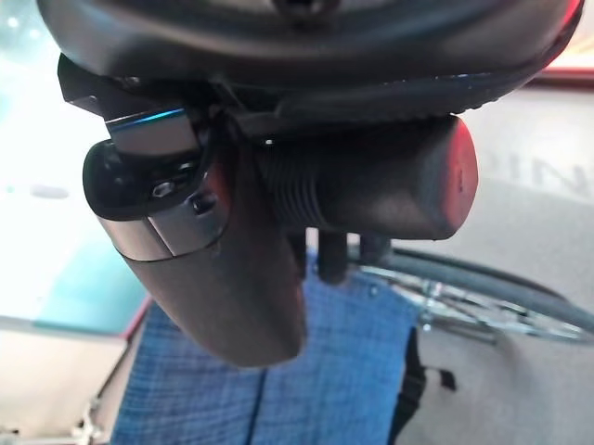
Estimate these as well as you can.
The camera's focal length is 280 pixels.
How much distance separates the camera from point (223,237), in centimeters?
6.5 cm

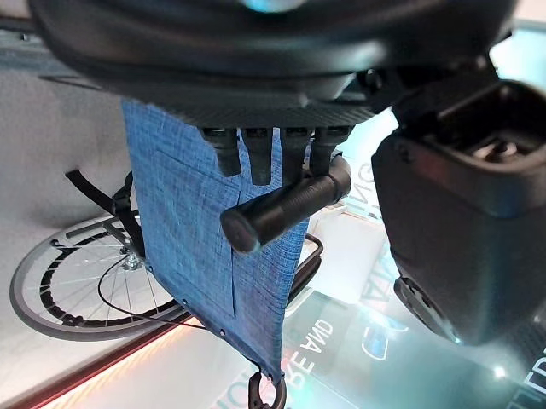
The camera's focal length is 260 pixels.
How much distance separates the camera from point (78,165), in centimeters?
70.5 cm

